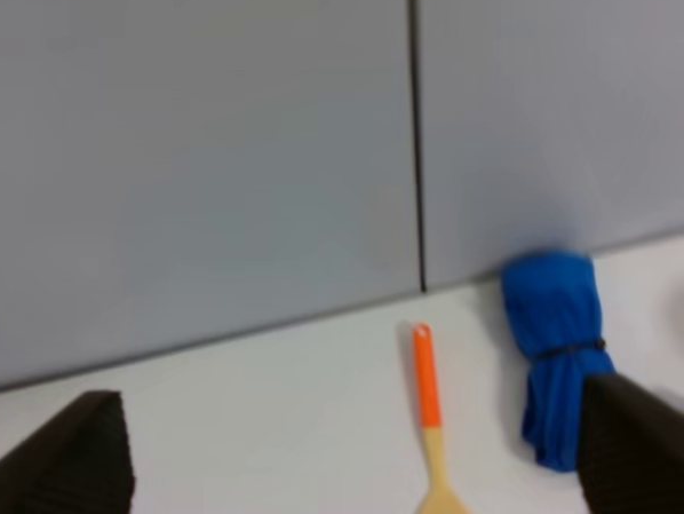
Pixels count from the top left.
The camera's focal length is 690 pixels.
Along the gripper's pointing direction, would the spoon @ (427, 389) lie beyond a 76 centimeters advance? Reply YES or NO. Answer: NO.
For alignment with the spoon @ (427, 389), would you move the gripper left or right? Answer: Right.
